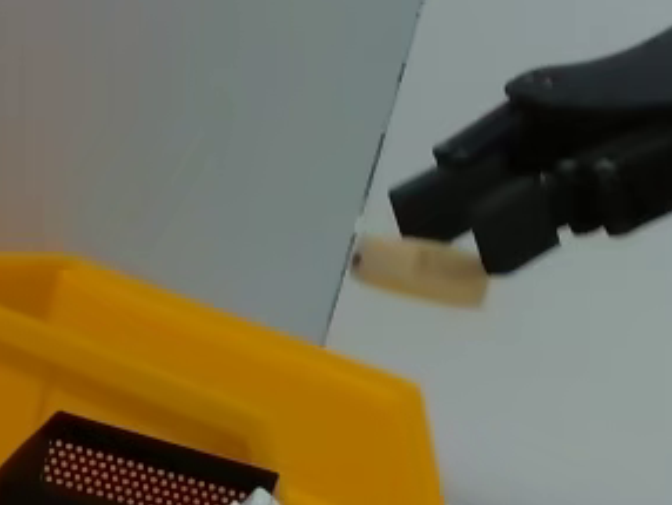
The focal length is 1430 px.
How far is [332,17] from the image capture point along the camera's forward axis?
2.660 feet

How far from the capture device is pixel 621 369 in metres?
0.875

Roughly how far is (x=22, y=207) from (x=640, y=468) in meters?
0.435

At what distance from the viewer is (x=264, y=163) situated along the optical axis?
0.797m

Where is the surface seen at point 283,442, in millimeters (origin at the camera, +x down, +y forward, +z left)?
(80, 603, 22)

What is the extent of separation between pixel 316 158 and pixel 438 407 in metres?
0.185

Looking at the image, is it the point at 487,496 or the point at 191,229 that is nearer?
the point at 191,229

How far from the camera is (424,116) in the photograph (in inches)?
35.93

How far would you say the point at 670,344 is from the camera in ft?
2.834

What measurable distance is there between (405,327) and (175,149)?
26.5 cm

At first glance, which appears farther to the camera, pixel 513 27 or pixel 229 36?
pixel 513 27

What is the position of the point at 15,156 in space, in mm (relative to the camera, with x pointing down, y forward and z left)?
(-41, 605, 135)

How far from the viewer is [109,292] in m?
0.637

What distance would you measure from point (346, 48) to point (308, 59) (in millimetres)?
44

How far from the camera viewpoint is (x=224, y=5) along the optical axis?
709mm

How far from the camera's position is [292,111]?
80.7 centimetres

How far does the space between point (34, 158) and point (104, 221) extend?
71 mm

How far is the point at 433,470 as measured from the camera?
58.6 centimetres

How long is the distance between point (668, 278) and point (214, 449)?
1.516ft

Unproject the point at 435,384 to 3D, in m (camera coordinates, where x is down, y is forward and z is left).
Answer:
(0.084, 0.915, -0.064)

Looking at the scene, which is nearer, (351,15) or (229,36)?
(229,36)
